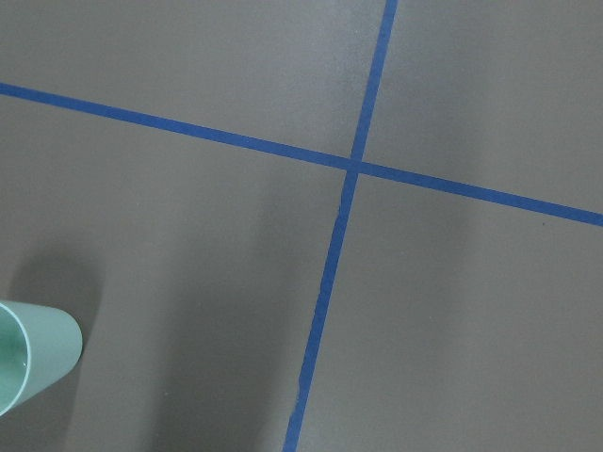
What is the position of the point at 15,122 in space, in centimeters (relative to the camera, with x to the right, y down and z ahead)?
(-24.9, -8.8, 37.7)

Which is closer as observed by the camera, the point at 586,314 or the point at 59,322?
the point at 59,322

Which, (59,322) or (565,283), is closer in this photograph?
(59,322)

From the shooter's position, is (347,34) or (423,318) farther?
(347,34)

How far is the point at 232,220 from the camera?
0.361 metres

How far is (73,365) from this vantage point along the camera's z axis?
1.109 feet

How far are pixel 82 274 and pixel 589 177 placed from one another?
42.6cm

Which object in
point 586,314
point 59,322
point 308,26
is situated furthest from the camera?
point 308,26

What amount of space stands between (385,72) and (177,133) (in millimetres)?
187

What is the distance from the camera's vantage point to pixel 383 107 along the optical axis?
1.217 ft

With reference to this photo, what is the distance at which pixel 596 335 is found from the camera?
0.342 metres

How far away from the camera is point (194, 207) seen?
363mm

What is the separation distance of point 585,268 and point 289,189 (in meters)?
0.248

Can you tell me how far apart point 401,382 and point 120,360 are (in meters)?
0.224

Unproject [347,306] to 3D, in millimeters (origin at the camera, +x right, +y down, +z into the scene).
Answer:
(37, 66, 349)

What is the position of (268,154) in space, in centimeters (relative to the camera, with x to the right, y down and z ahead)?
(-2.8, -5.9, 36.8)

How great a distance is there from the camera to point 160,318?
0.351m

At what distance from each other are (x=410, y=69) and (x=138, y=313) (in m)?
0.306

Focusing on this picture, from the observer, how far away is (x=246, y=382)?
343 millimetres

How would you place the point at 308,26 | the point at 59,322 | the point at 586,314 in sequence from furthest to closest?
the point at 308,26 → the point at 586,314 → the point at 59,322

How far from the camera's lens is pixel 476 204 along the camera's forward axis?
358 millimetres

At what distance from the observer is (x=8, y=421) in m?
0.340

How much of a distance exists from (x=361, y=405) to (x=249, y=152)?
0.736ft
